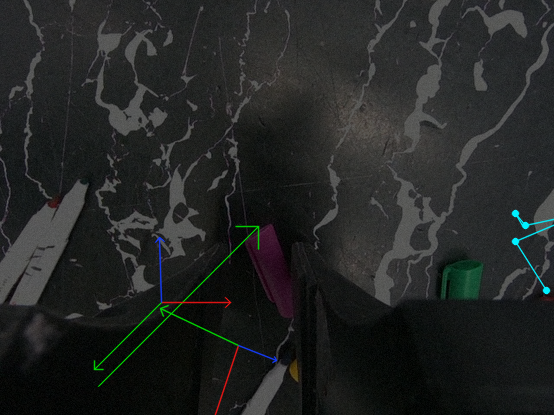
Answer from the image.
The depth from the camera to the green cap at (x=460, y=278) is 14.2 cm.
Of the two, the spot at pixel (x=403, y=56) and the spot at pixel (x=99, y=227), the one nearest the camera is the spot at pixel (x=403, y=56).
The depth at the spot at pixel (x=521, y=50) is 12.8 cm.
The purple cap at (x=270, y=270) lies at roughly 14.7 cm from the camera.
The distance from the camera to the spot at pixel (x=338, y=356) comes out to 6.6 cm.
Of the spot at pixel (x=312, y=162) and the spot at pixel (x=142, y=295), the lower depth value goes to the spot at pixel (x=142, y=295).
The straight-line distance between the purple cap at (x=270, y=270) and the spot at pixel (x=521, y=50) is 13.1 cm.
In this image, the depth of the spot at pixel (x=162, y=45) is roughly 13.3 cm.
